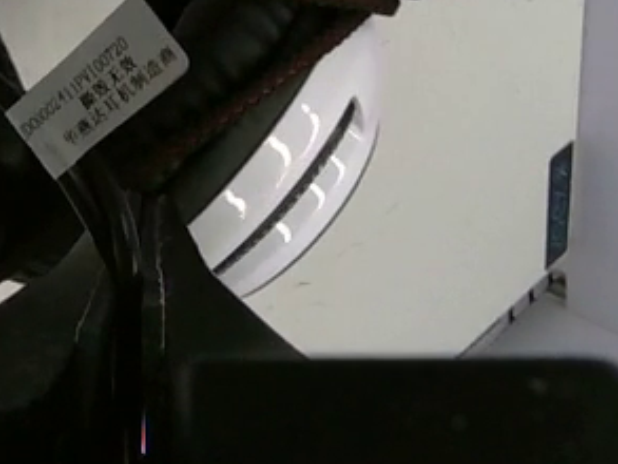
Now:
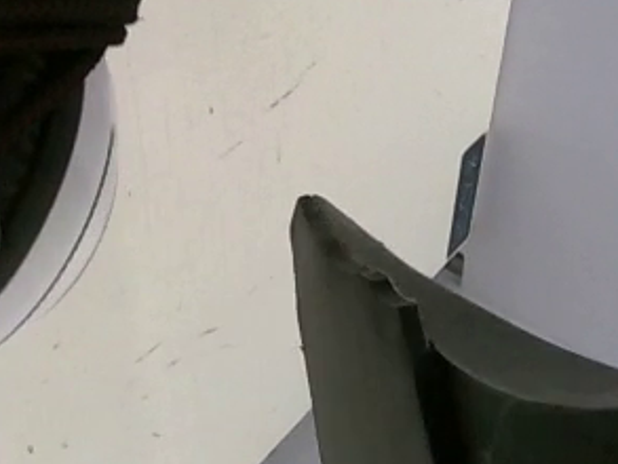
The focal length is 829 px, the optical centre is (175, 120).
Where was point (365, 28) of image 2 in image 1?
[434, 14]
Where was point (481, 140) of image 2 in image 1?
[568, 148]
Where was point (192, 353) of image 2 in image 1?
[287, 302]
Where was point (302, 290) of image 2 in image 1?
on the gripper
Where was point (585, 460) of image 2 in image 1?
on the gripper
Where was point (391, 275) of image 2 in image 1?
on the gripper
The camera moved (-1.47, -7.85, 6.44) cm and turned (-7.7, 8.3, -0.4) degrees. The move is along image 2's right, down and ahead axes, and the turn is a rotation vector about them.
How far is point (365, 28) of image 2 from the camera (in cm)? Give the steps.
In image 1: (434, 14)
Lens distortion: small
With the camera's turn undone = (434, 14) rotated by (7.7, -8.3, 0.4) degrees = (313, -95)
Disparity in y = -95 - 28 = -123 px
Pixels from centre = -95 - 120 = -215 px
Depth = (focal length × move down - pixels from centre × move ahead) / disparity = (829 × (-7.85) - (-215) × 6.44) / (-123) = (-6507.65 - (-1384.6)) / (-123) = -5123.05 / (-123) = 41.7 cm
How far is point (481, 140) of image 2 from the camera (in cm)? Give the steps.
In image 1: (568, 148)
Lens distortion: small
With the camera's turn undone = (568, 148) rotated by (7.7, -8.3, 0.4) degrees = (431, 40)
Disparity in y = 40 - 140 = -100 px
Pixels from centre = 40 - 120 = -80 px
Depth = (focal length × move down - pixels from centre × move ahead) / disparity = (829 × (-7.85) - (-80) × 6.44) / (-100) = (-6507.65 - (-515.2)) / (-100) = -5992.45 / (-100) = 59.9 cm
